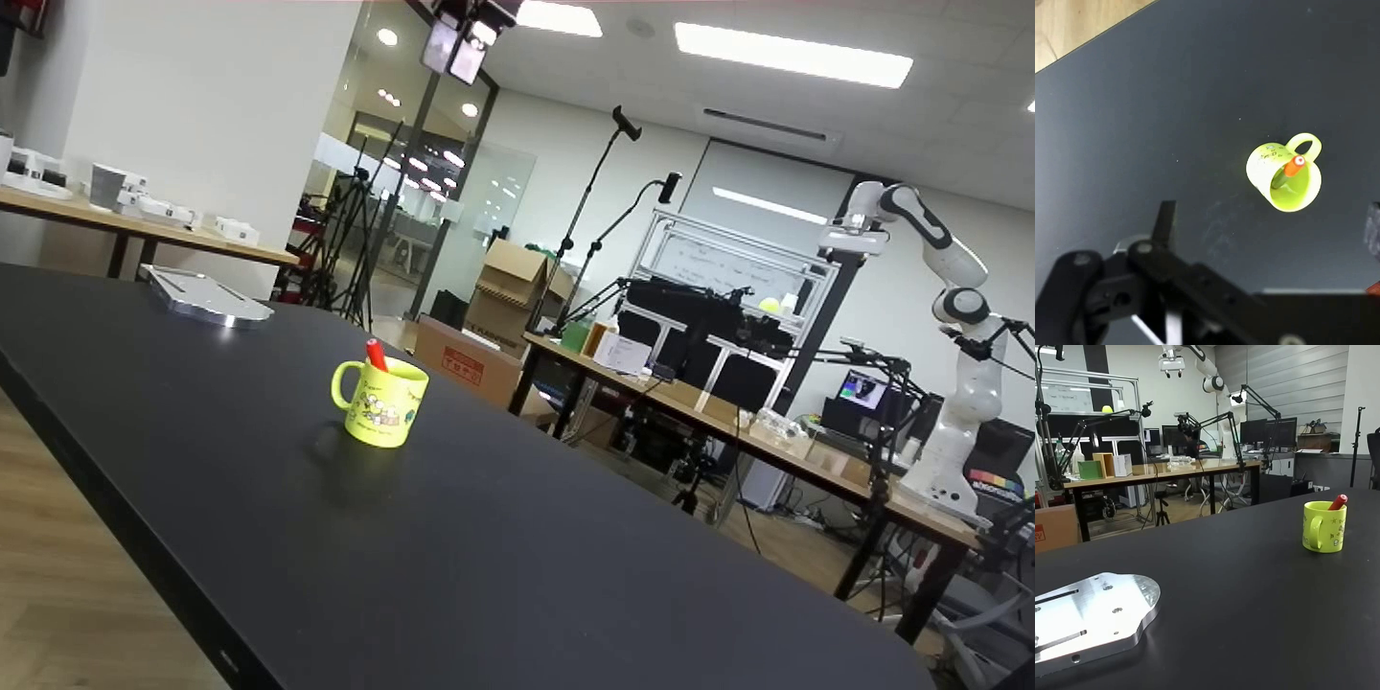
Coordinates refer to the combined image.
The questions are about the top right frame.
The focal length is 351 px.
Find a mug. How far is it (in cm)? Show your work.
Location: (1265, 164)
Edges: (1253, 185), (1317, 166)
Span in the image = √((1317 − 1253)² + (185 − 166)²) = 67 px
Real span ≈ 10.5 cm
Depth = focal length × real span / span in the image = 351 × 10.5 / 67 = 55.0 cm
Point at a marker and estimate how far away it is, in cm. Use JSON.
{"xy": [1295, 166], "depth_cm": 48.3}
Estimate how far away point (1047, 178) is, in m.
0.53
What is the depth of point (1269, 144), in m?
0.58
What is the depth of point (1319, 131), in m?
0.61
